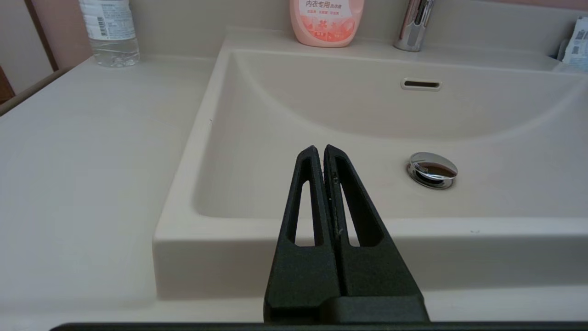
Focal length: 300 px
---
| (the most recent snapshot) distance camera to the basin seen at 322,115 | 18 in |
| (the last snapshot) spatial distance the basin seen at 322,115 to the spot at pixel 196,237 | 13 in |
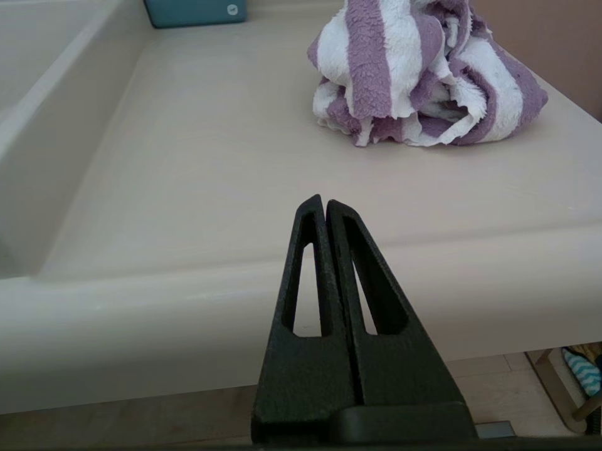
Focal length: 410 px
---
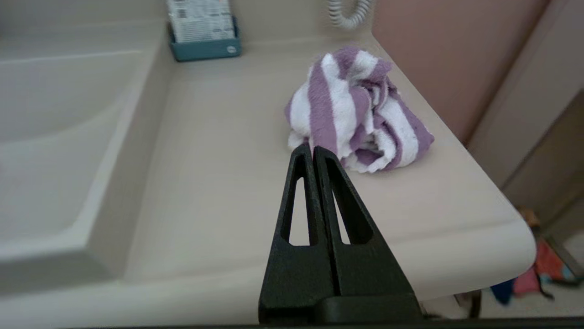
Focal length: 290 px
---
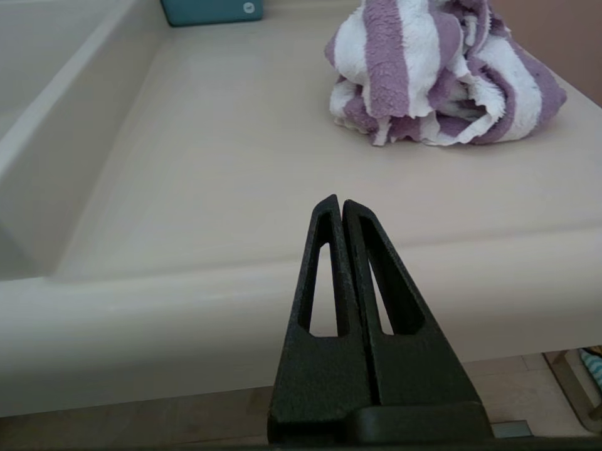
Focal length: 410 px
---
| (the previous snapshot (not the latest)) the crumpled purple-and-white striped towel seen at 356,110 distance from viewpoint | 11 in |
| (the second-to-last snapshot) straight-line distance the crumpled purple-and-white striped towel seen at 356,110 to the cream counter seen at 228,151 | 6 in |
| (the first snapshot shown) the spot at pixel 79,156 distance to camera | 11 in |
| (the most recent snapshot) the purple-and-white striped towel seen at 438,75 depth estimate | 9 in |
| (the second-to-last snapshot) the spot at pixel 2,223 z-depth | 13 in |
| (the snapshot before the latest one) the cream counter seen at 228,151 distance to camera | 13 in |
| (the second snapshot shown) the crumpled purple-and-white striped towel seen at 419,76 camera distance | 10 in |
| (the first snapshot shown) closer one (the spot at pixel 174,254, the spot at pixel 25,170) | the spot at pixel 174,254 |
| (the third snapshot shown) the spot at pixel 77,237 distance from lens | 8 in |
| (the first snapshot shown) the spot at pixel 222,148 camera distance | 10 in |
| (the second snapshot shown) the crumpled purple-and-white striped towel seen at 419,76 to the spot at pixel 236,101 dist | 6 in |
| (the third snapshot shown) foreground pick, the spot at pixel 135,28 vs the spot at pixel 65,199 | the spot at pixel 65,199 |
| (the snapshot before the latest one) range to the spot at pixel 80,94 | 17 in |
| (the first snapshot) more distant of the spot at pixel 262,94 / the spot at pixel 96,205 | the spot at pixel 262,94 |
